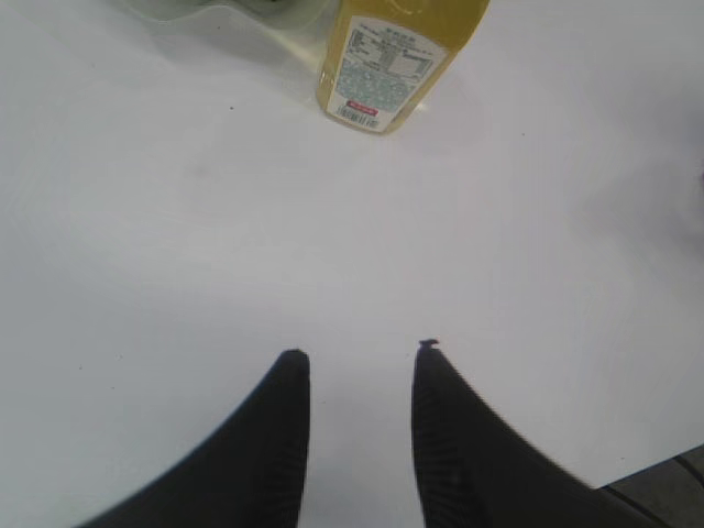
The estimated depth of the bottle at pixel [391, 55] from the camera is 24.0 centimeters.
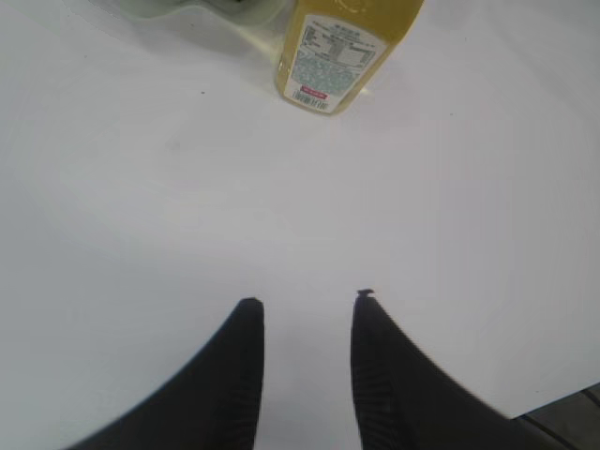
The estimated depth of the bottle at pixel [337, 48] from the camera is 24.0 centimeters.
